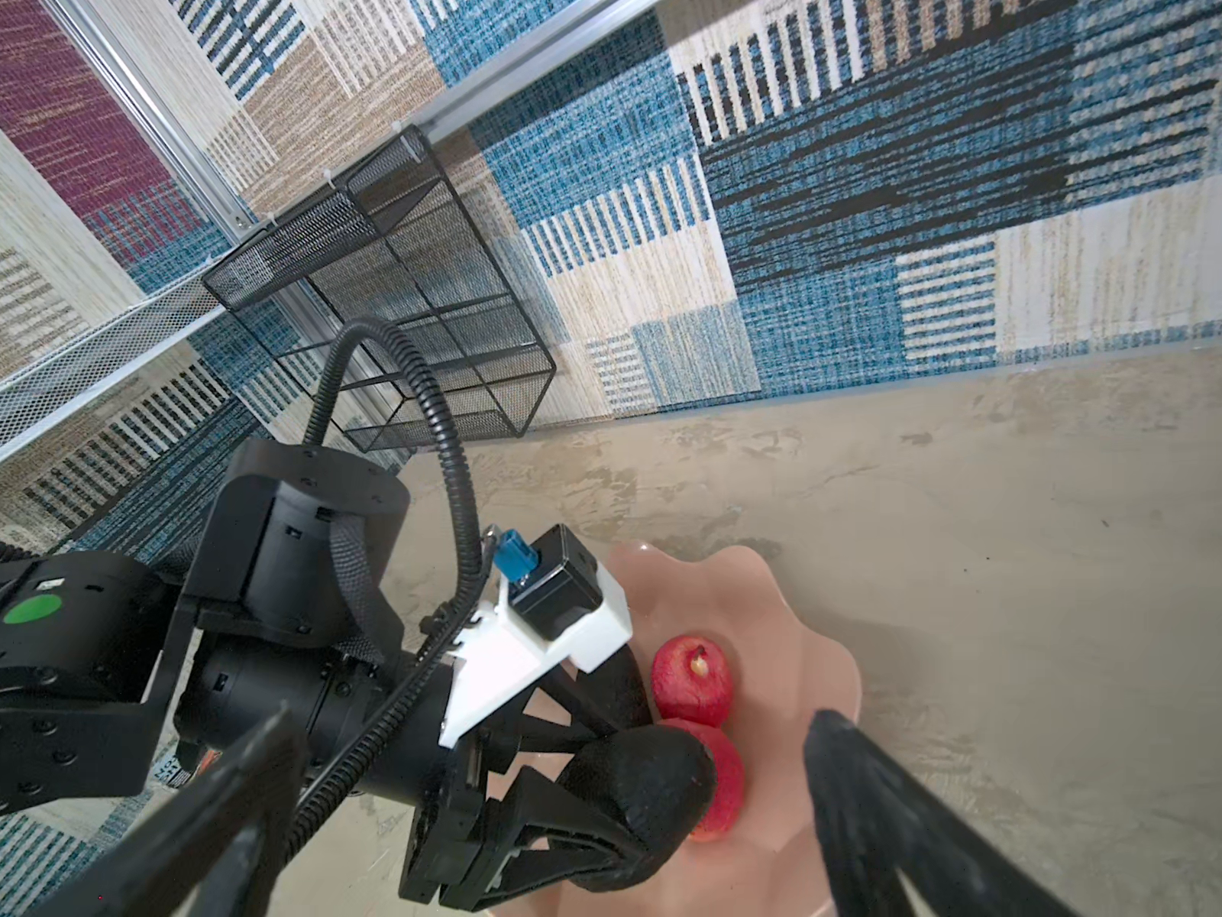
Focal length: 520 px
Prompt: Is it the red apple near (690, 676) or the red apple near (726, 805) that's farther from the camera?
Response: red apple near (690, 676)

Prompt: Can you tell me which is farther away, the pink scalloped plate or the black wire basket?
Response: black wire basket

